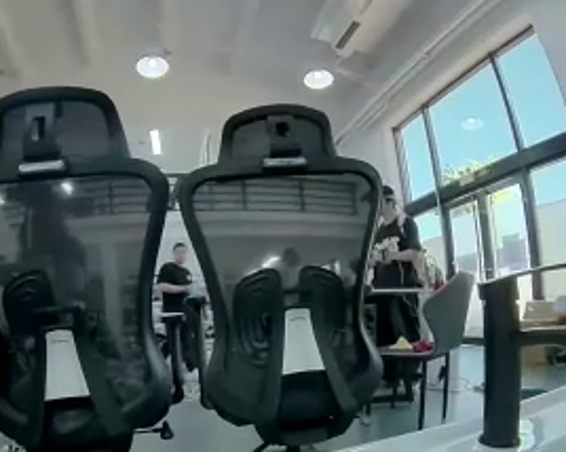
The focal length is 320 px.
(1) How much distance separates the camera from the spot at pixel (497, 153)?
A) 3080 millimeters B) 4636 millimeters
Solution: B
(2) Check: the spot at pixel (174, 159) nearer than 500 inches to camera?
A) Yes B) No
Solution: A
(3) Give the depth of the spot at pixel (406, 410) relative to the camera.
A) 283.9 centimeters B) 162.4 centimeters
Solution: B
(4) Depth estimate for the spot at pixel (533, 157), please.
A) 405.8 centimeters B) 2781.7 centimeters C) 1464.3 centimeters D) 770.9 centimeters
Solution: A
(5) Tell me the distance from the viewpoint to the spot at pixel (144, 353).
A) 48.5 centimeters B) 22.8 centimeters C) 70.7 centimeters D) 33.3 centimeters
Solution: C
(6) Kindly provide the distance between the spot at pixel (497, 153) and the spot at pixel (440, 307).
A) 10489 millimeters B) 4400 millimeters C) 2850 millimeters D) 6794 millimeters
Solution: B
